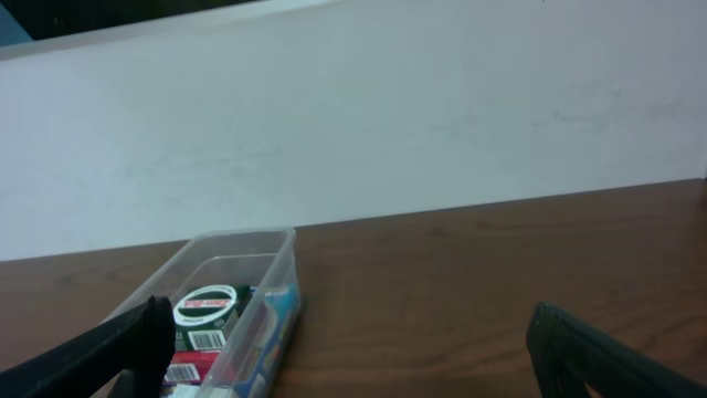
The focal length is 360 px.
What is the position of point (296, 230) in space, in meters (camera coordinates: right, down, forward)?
(-0.095, 0.058, 0.638)

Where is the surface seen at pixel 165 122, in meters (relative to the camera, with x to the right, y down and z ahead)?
(-0.304, -0.124, 0.586)

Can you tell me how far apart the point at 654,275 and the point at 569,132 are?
266mm

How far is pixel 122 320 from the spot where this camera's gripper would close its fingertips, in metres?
0.053

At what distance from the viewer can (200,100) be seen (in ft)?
1.874

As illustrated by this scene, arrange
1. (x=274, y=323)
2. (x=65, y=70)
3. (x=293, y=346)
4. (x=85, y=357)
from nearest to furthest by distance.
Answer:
(x=85, y=357)
(x=274, y=323)
(x=293, y=346)
(x=65, y=70)

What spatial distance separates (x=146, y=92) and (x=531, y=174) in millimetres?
647

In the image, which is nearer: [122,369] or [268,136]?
[122,369]

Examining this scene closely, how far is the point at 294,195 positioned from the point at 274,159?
7.1cm

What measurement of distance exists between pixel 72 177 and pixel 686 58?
1018 mm

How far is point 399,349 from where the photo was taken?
35.1cm

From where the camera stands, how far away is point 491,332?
355mm

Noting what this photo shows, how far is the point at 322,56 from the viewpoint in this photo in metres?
0.541

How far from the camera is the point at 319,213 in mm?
640

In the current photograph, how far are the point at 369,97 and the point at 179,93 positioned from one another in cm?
30.3

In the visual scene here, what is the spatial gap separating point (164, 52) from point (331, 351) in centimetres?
49.9

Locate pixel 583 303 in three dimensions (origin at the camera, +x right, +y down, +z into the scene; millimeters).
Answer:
(243, 110, 370)

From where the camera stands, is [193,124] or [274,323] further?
[193,124]

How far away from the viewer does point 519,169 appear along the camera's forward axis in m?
0.601

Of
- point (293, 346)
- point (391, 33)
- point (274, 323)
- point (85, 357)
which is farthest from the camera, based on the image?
point (391, 33)

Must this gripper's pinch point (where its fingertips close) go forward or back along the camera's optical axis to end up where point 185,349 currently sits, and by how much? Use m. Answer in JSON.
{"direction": "forward", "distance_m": 0.203}

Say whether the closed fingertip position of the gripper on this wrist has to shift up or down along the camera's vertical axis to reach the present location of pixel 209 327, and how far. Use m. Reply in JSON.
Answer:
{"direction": "down", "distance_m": 0.070}

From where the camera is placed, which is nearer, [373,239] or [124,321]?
[124,321]

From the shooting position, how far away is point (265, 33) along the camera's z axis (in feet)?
1.745

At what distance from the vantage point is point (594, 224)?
0.508m

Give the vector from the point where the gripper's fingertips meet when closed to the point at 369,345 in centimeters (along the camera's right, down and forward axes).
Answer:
(2.0, 11.5, 26.9)

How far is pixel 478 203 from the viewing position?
625 millimetres
